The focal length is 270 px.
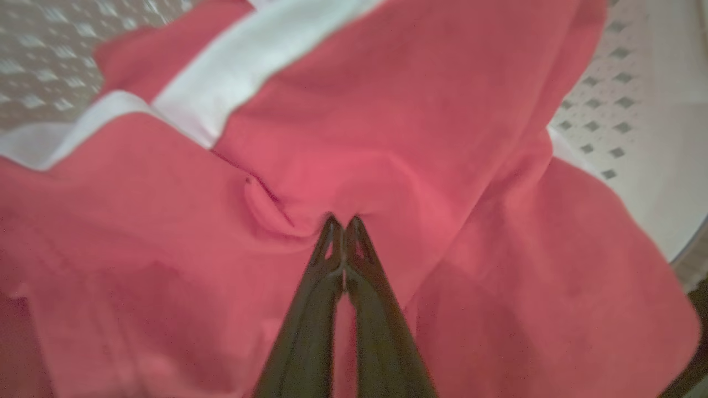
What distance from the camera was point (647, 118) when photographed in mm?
118
